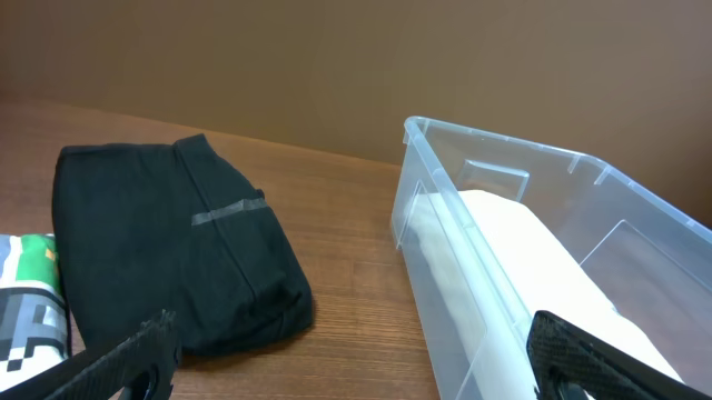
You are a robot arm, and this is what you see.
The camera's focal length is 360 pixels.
gripper has to go left to reach the container @ (639,246)?
no

Which way should I jog the tool to line it up with the black garment @ (174,245), left or right?
left

What's the camera depth reading for the container @ (639,246)?
approx. 38.7 centimeters

How far forward along the gripper's axis does the black garment @ (174,245) sit relative to the gripper's fingertips?
approx. 17.3 centimeters

